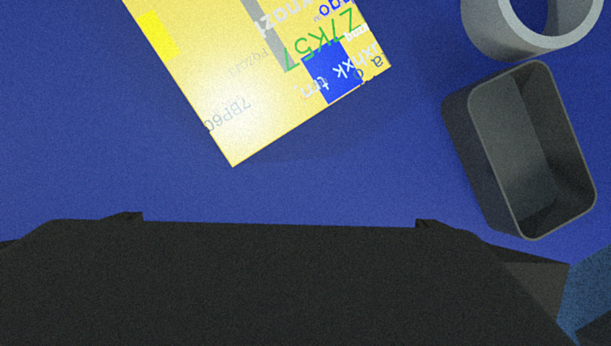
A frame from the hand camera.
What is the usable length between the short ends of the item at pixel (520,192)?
Approx. 12.9cm.
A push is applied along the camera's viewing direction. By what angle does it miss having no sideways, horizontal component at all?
Approx. 10 deg.
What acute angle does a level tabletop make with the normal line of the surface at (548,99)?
Approx. 0 deg.
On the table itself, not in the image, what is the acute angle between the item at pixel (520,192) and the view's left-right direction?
Approx. 64 deg.
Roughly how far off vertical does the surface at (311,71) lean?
Approx. 90 deg.
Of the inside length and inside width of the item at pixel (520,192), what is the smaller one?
Approx. 7.3cm.
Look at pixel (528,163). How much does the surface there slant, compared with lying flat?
Approx. 0 deg.
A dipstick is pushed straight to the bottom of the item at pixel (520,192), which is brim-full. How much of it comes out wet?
Approx. 3.9cm.
